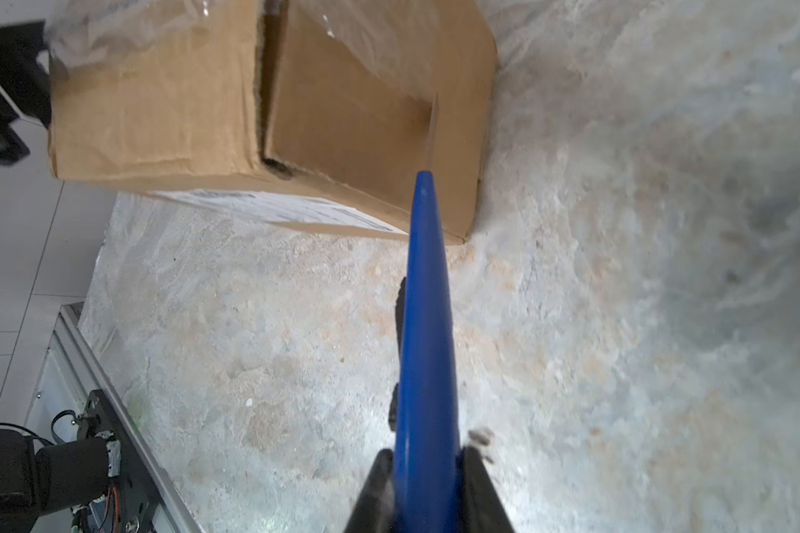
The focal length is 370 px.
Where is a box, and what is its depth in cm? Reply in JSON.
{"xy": [242, 115], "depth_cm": 11.1}
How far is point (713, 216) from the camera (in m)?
0.176
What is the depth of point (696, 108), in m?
0.185
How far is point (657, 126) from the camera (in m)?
0.193
